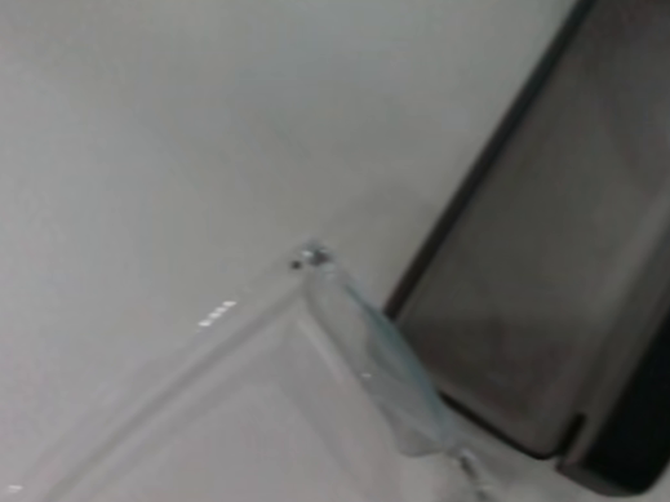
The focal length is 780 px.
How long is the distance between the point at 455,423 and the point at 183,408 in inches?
3.22

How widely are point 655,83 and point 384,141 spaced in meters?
0.091

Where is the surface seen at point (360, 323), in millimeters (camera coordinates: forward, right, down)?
(237, 8, 22)

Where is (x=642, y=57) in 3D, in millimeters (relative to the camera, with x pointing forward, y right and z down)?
(255, 99, -62)

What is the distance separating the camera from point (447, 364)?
23.6 centimetres

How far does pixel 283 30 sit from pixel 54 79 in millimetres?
68

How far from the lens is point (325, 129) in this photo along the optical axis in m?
0.239

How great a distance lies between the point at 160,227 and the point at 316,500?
93mm

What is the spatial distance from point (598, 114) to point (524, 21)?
0.038 metres

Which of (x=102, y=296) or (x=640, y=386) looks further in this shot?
(x=102, y=296)

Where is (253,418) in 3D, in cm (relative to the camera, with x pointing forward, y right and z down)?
(23.0, -2.4, 5.0)

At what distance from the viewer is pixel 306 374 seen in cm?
23.4

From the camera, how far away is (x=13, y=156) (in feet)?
0.719

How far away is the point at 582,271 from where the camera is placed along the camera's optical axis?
0.812 ft

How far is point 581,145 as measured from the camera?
250 millimetres

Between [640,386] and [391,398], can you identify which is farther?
[391,398]

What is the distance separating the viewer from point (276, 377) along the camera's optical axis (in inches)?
9.13

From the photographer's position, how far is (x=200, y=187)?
0.230 metres

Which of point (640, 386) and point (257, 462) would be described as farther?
point (257, 462)

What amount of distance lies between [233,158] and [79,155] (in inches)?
1.71

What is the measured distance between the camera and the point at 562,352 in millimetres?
244
